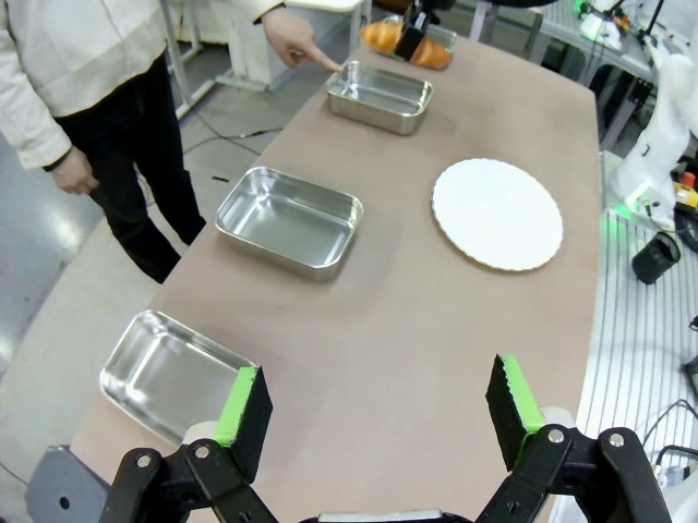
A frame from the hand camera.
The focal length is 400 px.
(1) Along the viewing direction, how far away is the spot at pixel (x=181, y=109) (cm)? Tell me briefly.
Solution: About 199.6 centimeters.
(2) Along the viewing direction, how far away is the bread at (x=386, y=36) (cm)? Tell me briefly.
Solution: About 77.3 centimeters.
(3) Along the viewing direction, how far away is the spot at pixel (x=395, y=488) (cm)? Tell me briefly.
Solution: About 40.3 centimeters.
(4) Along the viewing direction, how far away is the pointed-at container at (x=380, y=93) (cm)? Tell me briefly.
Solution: About 74.3 centimeters.
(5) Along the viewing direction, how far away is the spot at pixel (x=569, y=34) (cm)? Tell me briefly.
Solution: About 113.9 centimeters.
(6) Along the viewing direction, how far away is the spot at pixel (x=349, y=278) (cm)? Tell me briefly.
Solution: About 53.8 centimeters.
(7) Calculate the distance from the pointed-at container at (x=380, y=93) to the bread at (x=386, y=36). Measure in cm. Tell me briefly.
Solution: Estimated: 16.5 centimeters.
